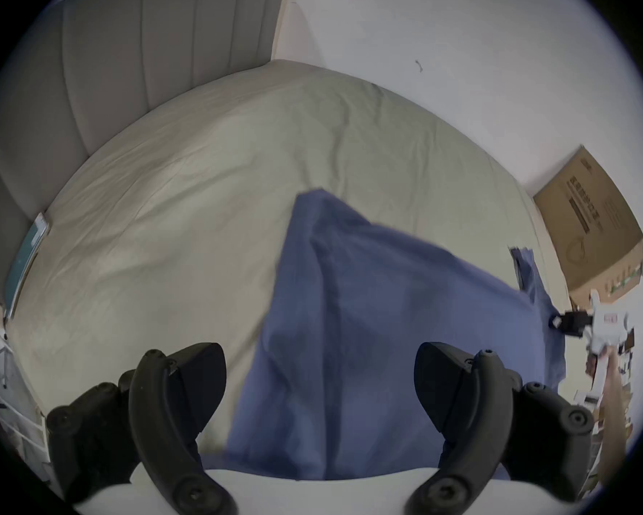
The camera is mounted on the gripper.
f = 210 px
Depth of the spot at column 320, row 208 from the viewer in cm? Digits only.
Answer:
22.2
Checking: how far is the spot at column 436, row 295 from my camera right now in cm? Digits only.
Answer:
21.0
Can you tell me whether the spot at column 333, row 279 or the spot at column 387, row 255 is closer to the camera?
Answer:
spot at column 333, row 279
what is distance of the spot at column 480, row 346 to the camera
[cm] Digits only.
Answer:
19.3
